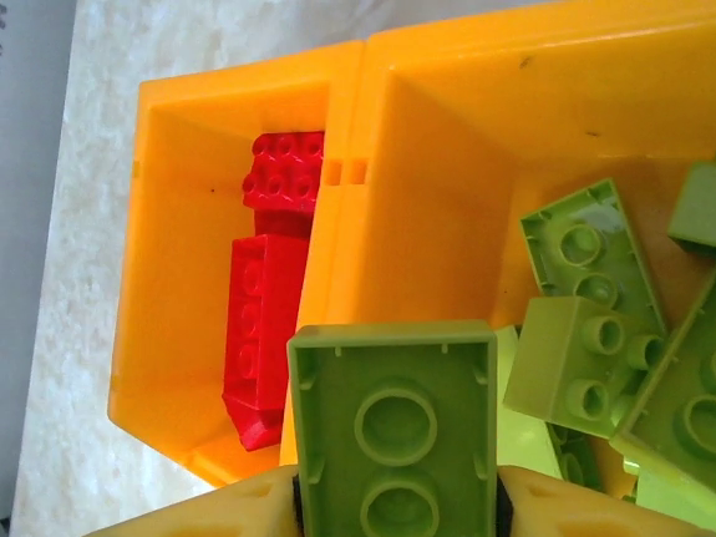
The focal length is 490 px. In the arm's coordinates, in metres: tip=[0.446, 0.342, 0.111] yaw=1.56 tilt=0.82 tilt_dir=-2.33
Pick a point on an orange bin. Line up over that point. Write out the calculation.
Orange bin: pixel (463, 123)
Where the gripper would land: (401, 489)
Offset right in the picture ~ -0.011 m (as if seen from straight overhead; perspective puts the point's pixel right of the landing spot)
Offset up in the picture ~ 0.090 m
Picture right, in the arm's axes = (cos(yaw), sin(yaw)) = (cos(1.56), sin(1.56)) = (0.011, 1.000)
Picture up, in the arm's axes = (-sin(yaw), cos(yaw)) = (-1.000, 0.011)
Move = offset right * picture right + offset up * picture up = -0.011 * (0.011, 1.000) + 0.090 * (-1.000, 0.011) = (-0.090, -0.010) m
Goal = tip + move = (0.446, 0.342) + (-0.090, -0.010) = (0.356, 0.332) m
Distance to move = sqrt((-0.090)**2 + (-0.010)**2) = 0.091 m
Already lined up (within 0.02 m)? 0.091 >= 0.02, so no
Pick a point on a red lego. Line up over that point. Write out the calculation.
Red lego: pixel (267, 273)
Where the gripper would land: (401, 489)
Offset right in the picture ~ -0.092 m
Offset up in the picture ~ 0.053 m
Picture right, in the arm's axes = (cos(yaw), sin(yaw)) = (cos(1.56), sin(1.56)) = (0.011, 1.000)
Picture up, in the arm's axes = (-sin(yaw), cos(yaw)) = (-1.000, 0.011)
Move = offset right * picture right + offset up * picture up = -0.092 * (0.011, 1.000) + 0.053 * (-1.000, 0.011) = (-0.054, -0.091) m
Goal = tip + move = (0.446, 0.342) + (-0.054, -0.091) = (0.392, 0.251) m
Distance to move = sqrt((-0.054)**2 + (-0.091)**2) = 0.106 m
Already lined up (within 0.02 m)? 0.106 >= 0.02, so no
